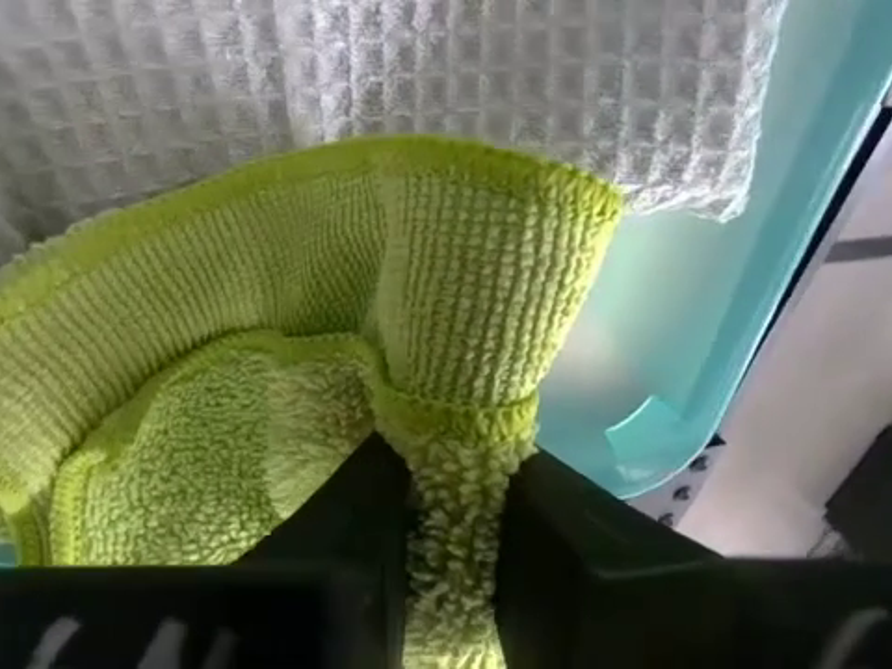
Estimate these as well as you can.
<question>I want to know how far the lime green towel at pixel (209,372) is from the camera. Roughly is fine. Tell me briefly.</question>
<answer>Somewhere near 0.10 meters.</answer>
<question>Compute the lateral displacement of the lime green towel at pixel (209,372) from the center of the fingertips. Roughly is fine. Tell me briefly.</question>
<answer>Roughly 0.04 meters left.</answer>
